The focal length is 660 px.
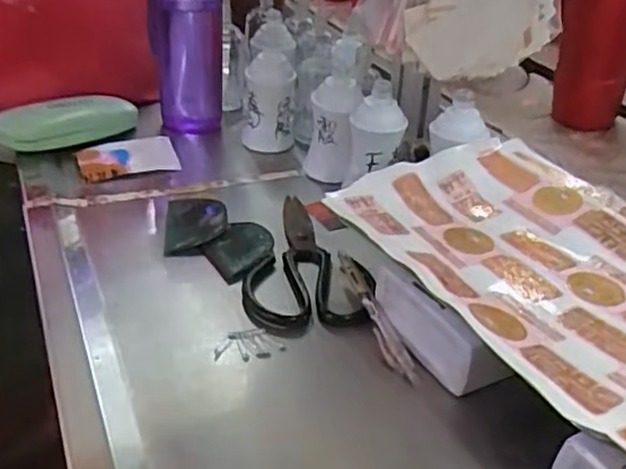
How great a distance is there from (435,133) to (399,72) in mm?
66

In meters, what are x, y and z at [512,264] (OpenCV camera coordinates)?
(0.150, 0.023, 0.494)

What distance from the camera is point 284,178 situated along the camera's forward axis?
0.700 metres

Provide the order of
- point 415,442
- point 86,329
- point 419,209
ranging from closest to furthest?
point 415,442 < point 86,329 < point 419,209

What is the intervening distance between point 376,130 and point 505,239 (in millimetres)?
166

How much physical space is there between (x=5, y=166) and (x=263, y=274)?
1588mm

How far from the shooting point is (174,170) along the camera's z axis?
2.235 feet

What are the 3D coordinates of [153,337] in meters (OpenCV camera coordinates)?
(-0.113, 0.073, 0.475)

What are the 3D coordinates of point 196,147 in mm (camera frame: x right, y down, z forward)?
(-126, -95, 726)

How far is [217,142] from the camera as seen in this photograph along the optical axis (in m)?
0.738

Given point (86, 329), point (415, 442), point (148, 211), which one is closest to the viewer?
point (415, 442)

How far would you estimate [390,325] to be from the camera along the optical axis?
1.622 feet

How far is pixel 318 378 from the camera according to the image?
0.462 meters

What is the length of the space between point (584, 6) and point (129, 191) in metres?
0.518

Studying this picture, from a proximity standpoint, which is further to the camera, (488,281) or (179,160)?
(179,160)

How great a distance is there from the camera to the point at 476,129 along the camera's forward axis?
0.613 metres

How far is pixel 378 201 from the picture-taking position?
545 mm

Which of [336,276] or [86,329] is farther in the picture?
[336,276]

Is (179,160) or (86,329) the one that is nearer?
(86,329)

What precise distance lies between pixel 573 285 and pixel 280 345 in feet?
0.711

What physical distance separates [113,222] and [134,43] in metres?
0.275

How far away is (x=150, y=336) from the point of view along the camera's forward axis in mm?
476

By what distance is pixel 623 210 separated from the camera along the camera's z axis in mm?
540
